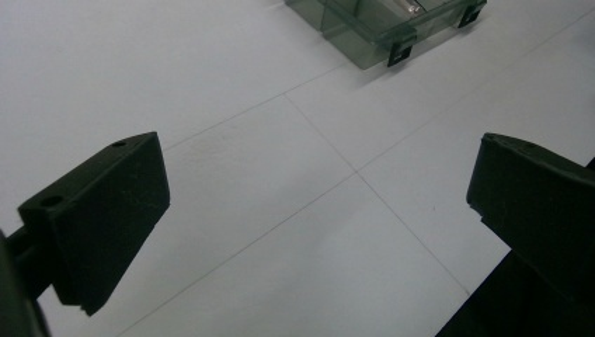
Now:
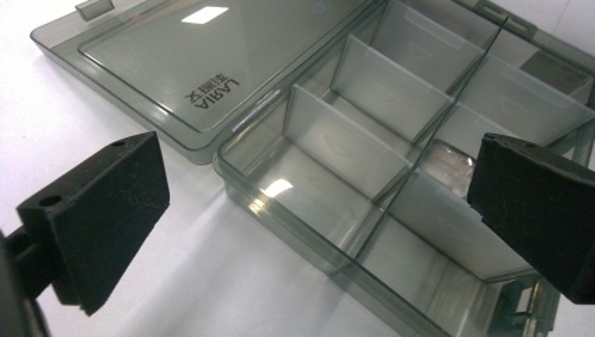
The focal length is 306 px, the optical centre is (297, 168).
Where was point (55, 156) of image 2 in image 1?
out of view
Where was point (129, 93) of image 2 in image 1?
out of view
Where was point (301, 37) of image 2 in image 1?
out of view
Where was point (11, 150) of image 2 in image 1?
out of view
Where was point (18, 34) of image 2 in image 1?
out of view
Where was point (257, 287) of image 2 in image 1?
[288, 30]
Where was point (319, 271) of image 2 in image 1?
[317, 33]
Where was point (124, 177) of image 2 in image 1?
on the gripper
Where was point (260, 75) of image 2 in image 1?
out of view
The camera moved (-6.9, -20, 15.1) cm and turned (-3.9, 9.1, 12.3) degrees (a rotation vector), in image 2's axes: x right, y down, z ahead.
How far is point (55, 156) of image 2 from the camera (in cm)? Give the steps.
In image 1: out of view, so can't triangulate
Depth by eye ≈ 14.9 cm
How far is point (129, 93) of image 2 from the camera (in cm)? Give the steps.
In image 1: out of view, so can't triangulate
Depth by eye ≈ 17.0 cm
